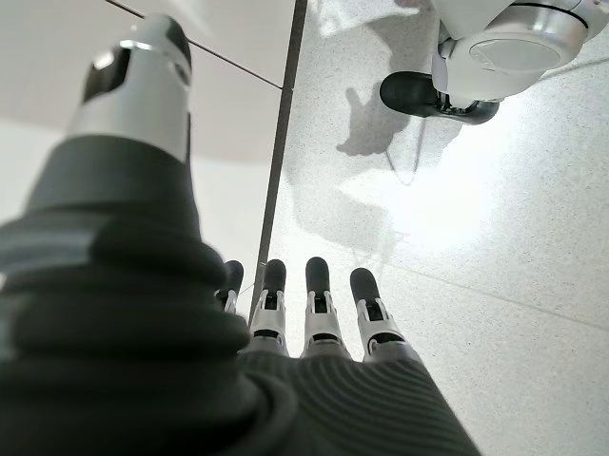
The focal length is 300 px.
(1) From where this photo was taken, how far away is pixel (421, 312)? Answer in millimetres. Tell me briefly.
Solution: I'd say 613mm.
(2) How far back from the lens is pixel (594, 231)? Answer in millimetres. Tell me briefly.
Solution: I'd say 491mm.
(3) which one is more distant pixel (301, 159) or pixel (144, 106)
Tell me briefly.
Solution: Pixel (301, 159) is further away.
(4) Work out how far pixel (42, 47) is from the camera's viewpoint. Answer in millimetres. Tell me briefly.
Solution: Somewhere near 220mm.
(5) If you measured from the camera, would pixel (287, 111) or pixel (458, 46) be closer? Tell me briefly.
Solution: pixel (458, 46)
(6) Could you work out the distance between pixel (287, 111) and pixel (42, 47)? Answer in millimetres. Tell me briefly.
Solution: I'd say 441mm.
